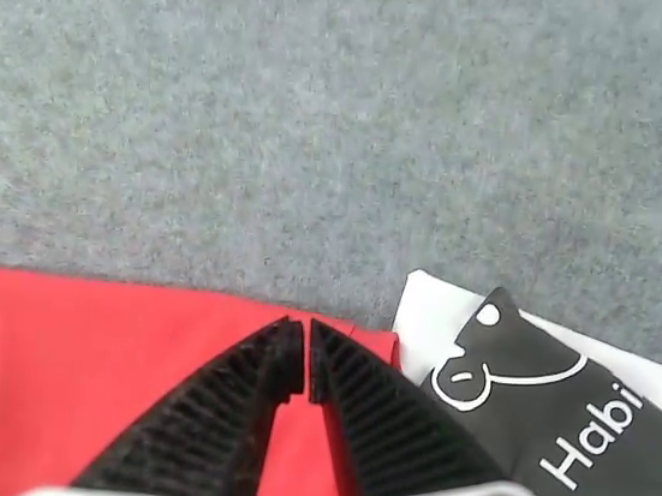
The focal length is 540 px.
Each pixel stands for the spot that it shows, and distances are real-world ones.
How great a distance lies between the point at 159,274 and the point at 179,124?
76 millimetres

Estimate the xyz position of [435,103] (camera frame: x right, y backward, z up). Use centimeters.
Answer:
(5.6, -29.3, 7.7)

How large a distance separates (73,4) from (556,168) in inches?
10.39

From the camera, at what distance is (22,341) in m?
0.256

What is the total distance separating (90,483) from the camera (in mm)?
82

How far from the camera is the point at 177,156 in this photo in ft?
0.896

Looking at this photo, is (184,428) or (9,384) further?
(9,384)

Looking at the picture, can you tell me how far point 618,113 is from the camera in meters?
0.307

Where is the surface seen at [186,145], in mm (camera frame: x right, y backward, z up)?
(-72, -274, 51)

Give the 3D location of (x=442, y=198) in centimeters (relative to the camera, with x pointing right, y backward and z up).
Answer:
(5.9, -28.9, 2.6)

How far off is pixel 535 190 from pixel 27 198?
0.258m

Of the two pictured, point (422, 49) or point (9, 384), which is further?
point (422, 49)

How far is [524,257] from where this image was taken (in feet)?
0.960

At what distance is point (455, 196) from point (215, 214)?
0.126m

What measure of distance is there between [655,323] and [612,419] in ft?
0.238

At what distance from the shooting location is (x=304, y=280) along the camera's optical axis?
0.901ft

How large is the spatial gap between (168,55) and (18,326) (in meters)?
0.149

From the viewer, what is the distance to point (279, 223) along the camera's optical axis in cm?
27.6

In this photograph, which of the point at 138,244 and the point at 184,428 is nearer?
the point at 184,428

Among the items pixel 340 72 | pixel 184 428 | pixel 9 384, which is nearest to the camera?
pixel 184 428

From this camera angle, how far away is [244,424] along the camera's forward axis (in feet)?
0.318

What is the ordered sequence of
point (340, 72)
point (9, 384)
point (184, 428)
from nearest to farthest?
point (184, 428) < point (9, 384) < point (340, 72)

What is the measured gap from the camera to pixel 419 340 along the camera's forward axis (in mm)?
269
